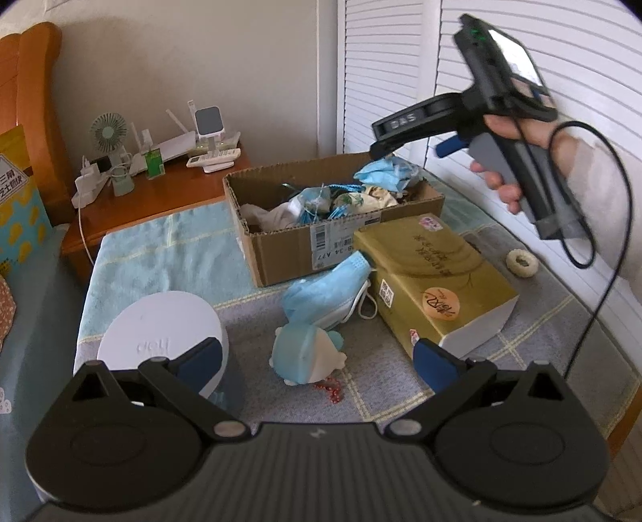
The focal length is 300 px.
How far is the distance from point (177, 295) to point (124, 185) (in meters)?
0.589

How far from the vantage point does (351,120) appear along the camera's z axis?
840mm

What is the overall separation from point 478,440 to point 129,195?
0.760 meters

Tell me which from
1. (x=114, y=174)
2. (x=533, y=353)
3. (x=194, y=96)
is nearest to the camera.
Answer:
(x=533, y=353)

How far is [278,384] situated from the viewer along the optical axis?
0.738ft

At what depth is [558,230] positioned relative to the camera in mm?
168

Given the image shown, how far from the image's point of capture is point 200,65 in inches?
26.64

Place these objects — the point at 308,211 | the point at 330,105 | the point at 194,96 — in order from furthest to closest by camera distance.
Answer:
1. the point at 330,105
2. the point at 194,96
3. the point at 308,211

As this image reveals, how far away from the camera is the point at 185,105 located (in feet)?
2.413

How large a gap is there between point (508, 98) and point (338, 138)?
881mm

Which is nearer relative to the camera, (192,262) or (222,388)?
(222,388)

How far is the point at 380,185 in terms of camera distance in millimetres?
343

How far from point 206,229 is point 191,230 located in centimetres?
2.3

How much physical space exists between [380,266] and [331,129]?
2.796 ft

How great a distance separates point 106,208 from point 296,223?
54.8 centimetres

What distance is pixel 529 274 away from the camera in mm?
289

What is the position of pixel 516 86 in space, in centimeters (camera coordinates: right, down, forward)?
(13.4, -12.4, 14.0)

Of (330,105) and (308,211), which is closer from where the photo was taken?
(308,211)

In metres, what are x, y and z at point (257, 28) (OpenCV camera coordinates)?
(-0.182, -0.718, 0.661)

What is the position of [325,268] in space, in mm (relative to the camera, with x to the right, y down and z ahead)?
(7, -2, 311)

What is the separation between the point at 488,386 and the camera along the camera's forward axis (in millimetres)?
73

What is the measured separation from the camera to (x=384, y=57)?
1.898ft

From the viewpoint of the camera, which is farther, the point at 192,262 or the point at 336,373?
the point at 192,262
